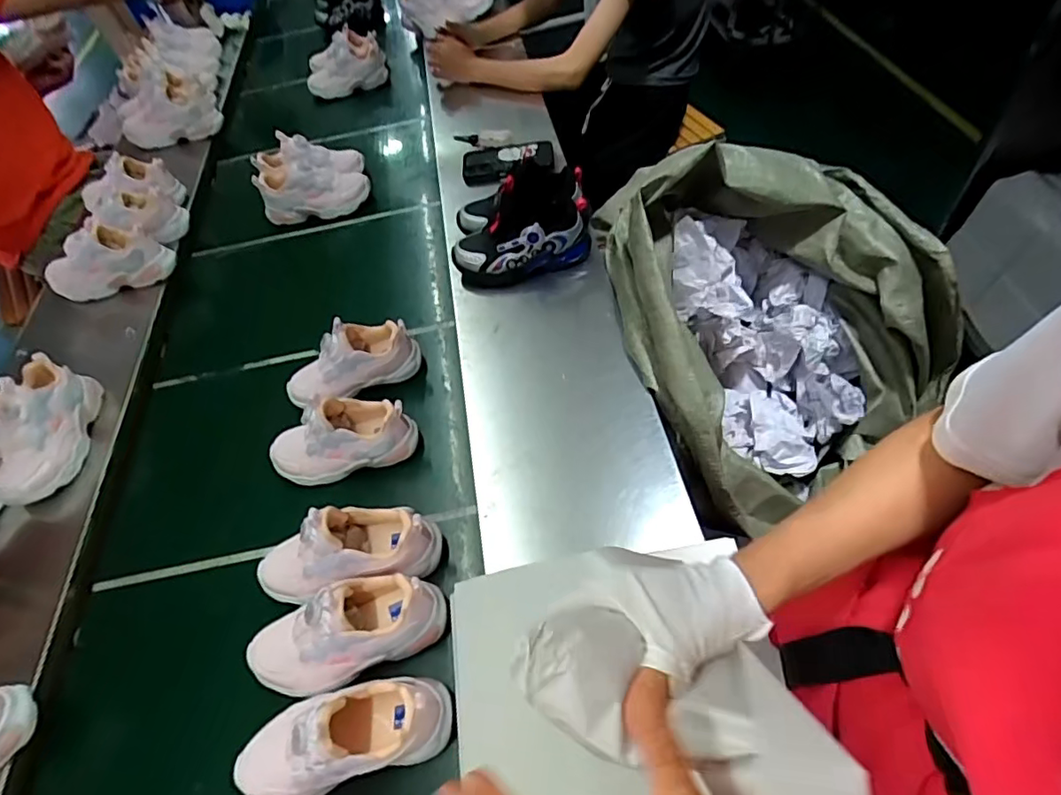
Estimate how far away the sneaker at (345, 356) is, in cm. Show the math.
Edges: (285, 387), (420, 347)
True size parallel to the image plane ≈ 19.5 cm
Apparent size = √((420 - 285)² + (387 - 347)²) = 141 px
Focal length ≈ 560 px
Depth = focal length × true size / apparent size = 560 × 19.5 / 141 = 77.4 cm
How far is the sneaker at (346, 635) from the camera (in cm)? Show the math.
Edges: (251, 672), (439, 590)
True size parallel to the image plane ≈ 20.9 cm
Apparent size = √((439 - 251)² + (672 - 590)²) = 205 px
Depth = focal length × true size / apparent size = 560 × 20.9 / 205 = 57.1 cm
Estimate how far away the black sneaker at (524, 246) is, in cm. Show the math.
Edges: (452, 257), (590, 236)
True size parallel to the image plane ≈ 21.6 cm
Apparent size = √((590 - 452)² + (257 - 236)²) = 140 px
Depth = focal length × true size / apparent size = 560 × 21.6 / 140 = 86.4 cm
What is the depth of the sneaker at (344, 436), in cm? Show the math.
Edges: (271, 463), (414, 420)
True size parallel to the image plane ≈ 19.1 cm
Apparent size = √((414 - 271)² + (463 - 420)²) = 149 px
Depth = focal length × true size / apparent size = 560 × 19.1 / 149 = 71.8 cm
